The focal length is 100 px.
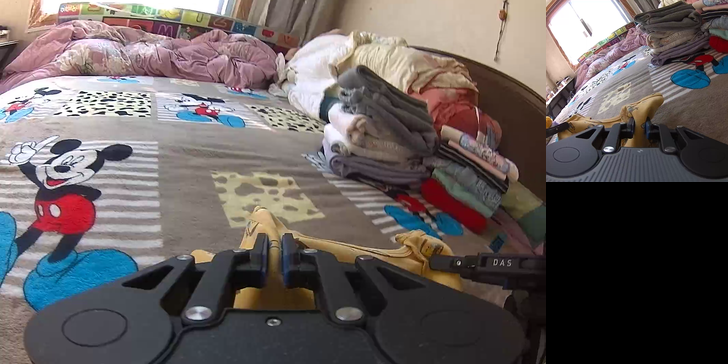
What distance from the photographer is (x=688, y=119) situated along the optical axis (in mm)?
152

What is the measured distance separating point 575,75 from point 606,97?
183.2 centimetres

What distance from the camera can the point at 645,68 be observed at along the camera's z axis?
460mm

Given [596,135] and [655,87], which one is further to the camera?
[655,87]

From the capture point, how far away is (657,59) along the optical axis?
0.401m

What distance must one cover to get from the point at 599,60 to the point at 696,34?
140.8 cm

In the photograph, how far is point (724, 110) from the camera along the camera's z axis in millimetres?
118

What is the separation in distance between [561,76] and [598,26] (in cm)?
131.4

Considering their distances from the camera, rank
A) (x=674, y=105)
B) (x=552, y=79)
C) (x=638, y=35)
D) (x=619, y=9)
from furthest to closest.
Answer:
(x=552, y=79)
(x=619, y=9)
(x=638, y=35)
(x=674, y=105)

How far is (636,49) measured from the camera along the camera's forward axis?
1222mm

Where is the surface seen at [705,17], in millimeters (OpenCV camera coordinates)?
(216, -240, 216)

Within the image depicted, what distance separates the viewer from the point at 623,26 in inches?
57.25

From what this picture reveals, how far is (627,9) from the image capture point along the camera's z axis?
1358 millimetres

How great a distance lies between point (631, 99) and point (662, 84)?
99 millimetres

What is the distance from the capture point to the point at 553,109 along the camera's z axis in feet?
5.358

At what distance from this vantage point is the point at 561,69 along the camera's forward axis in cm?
175.7

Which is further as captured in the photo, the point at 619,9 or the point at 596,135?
the point at 619,9

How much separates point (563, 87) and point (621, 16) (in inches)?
63.68

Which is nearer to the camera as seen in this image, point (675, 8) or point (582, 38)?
point (675, 8)

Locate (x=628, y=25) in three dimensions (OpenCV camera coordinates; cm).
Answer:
(-13.8, -105.9, 144.7)

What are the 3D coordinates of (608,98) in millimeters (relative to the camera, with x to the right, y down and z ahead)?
(-117, 32, 418)

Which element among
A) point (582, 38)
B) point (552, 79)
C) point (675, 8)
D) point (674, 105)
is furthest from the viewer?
point (552, 79)

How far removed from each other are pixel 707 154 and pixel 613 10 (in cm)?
205.6
